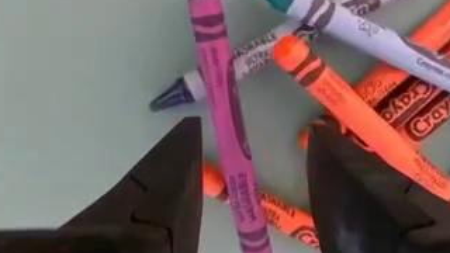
Query: The orange crayon @ (296,58): how far in front of the fingers, along the direction the hand points? I need it in cm.
Result: 2.3 centimetres
Query: What horizontal-and-vertical displacement aligns the gripper with the purple crayon @ (204,3)?
[A] 1.2 centimetres to the left, 3.0 centimetres down [B] 1.2 centimetres to the left, 3.0 centimetres up
Result: B
Query: How far in the gripper's pointing direction does the purple crayon @ (204,3) lie beyond the fingertips? I need it in cm.
Result: 2.1 centimetres
Query: Sideways, where's the orange crayon @ (296,58) compared to the fingertips? I need it in cm.
Result: 1.3 centimetres to the right
